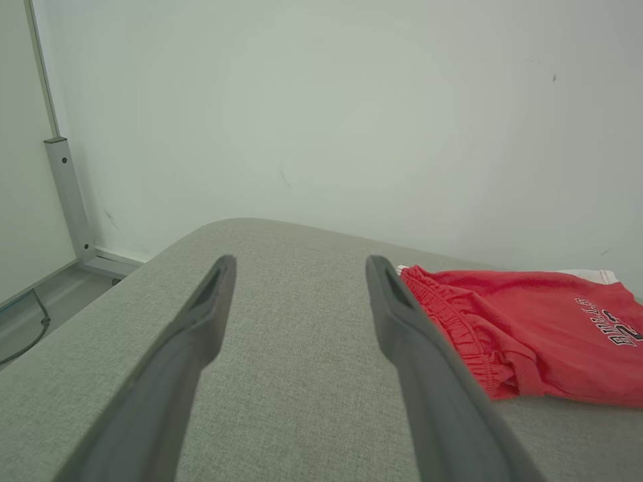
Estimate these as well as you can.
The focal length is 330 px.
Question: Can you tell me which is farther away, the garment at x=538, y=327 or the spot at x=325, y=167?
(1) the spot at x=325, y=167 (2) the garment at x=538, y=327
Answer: 1

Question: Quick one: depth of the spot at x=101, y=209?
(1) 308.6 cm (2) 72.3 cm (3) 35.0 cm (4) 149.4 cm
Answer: 2

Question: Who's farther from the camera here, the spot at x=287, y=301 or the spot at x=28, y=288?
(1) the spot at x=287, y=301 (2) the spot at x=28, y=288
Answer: 2

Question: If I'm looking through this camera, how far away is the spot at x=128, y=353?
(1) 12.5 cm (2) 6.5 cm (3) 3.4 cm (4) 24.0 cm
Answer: 4

